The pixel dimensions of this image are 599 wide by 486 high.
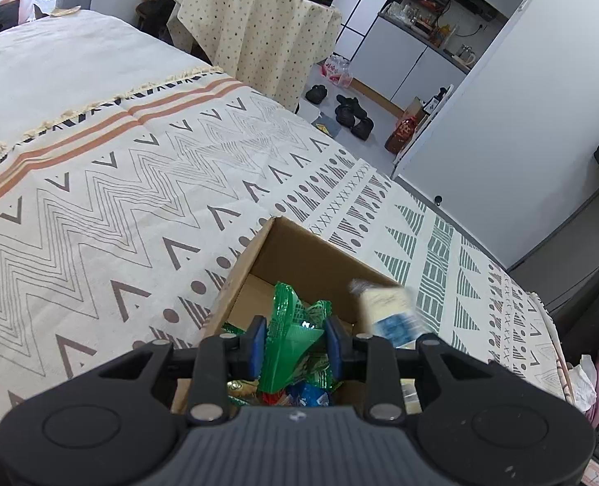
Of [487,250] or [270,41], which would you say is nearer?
[270,41]

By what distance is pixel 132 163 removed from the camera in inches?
14.63

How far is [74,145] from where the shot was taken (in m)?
0.34

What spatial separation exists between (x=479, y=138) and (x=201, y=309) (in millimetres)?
1516

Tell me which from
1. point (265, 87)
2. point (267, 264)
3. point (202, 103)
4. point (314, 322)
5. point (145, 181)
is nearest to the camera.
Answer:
point (314, 322)

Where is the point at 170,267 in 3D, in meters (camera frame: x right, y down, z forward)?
(-0.136, 0.025, 0.302)

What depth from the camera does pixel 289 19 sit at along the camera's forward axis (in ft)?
2.10

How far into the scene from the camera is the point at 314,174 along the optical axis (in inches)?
21.37

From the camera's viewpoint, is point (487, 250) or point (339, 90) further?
point (339, 90)

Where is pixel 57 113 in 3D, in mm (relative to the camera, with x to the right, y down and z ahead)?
(-405, -221, 357)

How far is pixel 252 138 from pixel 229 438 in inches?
21.06

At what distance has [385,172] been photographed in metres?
1.64

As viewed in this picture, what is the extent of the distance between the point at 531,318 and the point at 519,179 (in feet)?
3.40

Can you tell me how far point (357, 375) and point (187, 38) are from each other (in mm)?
1306

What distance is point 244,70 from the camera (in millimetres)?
750

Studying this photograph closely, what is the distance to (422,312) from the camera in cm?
43.0

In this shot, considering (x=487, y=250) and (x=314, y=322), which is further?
(x=487, y=250)

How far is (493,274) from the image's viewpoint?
0.59m

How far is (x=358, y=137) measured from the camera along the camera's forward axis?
69.71 inches

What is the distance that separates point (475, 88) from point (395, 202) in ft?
3.55

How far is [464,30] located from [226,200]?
2.98m

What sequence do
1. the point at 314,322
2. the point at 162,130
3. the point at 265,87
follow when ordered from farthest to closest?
the point at 265,87 > the point at 162,130 > the point at 314,322

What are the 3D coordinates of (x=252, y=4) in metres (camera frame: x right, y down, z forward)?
(-0.116, -0.597, 0.584)
